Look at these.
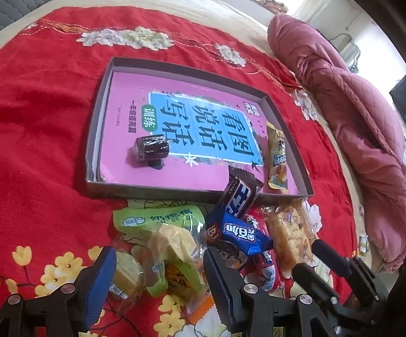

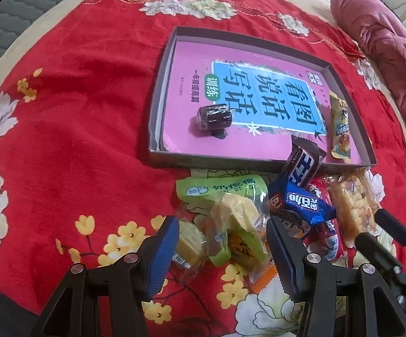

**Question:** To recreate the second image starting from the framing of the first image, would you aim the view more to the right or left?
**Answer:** left

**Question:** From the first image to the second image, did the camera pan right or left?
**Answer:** left

